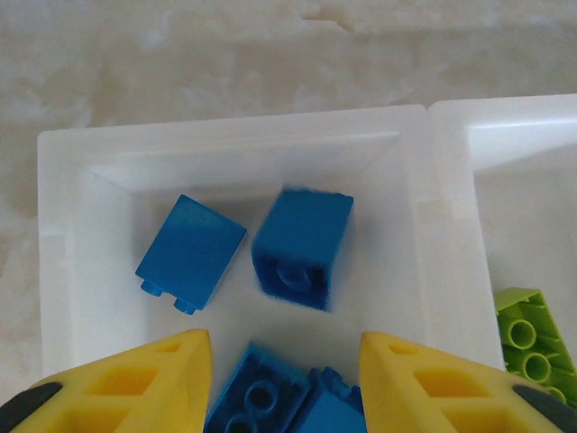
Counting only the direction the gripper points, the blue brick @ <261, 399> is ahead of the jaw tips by 3 centimeters.
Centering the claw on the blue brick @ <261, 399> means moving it 1 centimeter left and 6 centimeters down.
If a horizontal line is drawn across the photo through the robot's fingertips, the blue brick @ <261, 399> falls below it.
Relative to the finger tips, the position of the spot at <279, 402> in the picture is lower.
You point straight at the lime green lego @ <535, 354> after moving 11 centimeters right and 5 centimeters down.
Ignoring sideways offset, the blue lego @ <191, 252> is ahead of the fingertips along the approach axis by 6 centimeters.
